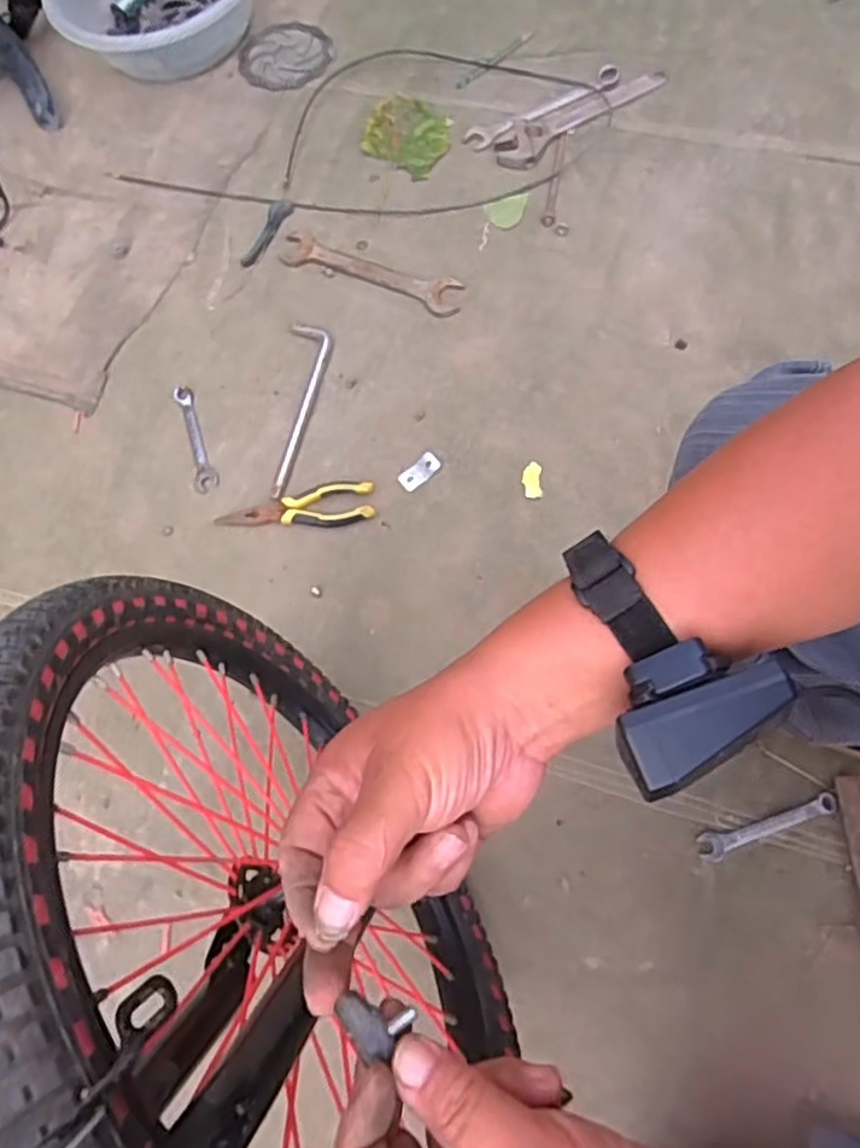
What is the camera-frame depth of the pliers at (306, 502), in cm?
86.3
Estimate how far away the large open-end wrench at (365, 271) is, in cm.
99.5
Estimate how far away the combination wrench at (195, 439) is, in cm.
92.4
